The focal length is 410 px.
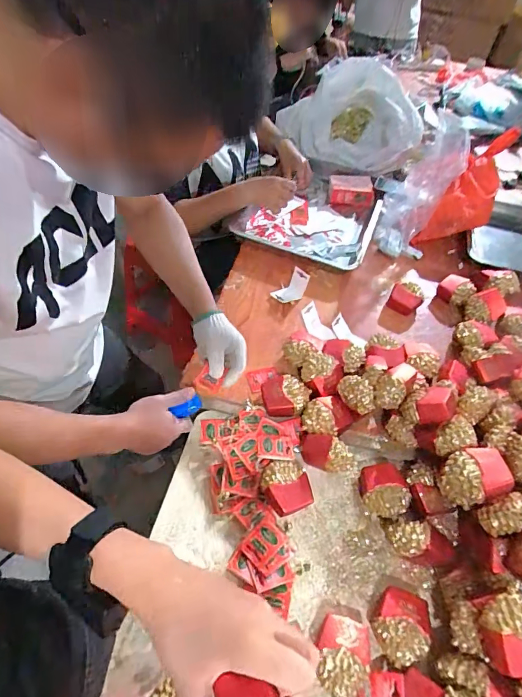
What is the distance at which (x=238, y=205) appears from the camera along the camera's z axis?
1.044m

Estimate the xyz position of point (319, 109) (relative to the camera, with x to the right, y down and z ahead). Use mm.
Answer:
(186, -761, 1320)

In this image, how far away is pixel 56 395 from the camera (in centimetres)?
67.6

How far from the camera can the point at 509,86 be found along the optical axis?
5.884 ft

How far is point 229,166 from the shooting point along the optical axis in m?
1.122

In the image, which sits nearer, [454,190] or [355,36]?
[454,190]

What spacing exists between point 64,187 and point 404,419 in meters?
0.598

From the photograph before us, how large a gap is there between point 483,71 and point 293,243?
1.964 m

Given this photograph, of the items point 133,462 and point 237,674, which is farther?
point 133,462

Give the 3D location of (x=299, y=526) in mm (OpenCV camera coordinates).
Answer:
(59, 273, 637)

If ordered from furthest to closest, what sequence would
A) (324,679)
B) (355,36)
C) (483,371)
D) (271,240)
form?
1. (355,36)
2. (271,240)
3. (483,371)
4. (324,679)

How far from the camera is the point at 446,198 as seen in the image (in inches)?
41.88

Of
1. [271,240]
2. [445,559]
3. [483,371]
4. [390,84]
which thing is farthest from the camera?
[390,84]

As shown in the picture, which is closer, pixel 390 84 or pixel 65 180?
pixel 65 180

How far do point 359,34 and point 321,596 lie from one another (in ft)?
8.763

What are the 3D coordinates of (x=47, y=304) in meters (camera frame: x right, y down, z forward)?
(-0.262, -0.055, 0.510)

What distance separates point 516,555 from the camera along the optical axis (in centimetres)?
54.3

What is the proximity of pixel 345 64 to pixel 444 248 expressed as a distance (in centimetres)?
69.3

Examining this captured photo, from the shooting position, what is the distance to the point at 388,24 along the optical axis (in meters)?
2.203

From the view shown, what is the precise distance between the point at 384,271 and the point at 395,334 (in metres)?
0.230

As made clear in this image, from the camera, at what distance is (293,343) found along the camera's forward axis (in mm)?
802

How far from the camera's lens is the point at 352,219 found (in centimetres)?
117.1

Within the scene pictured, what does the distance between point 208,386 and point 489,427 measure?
0.476m
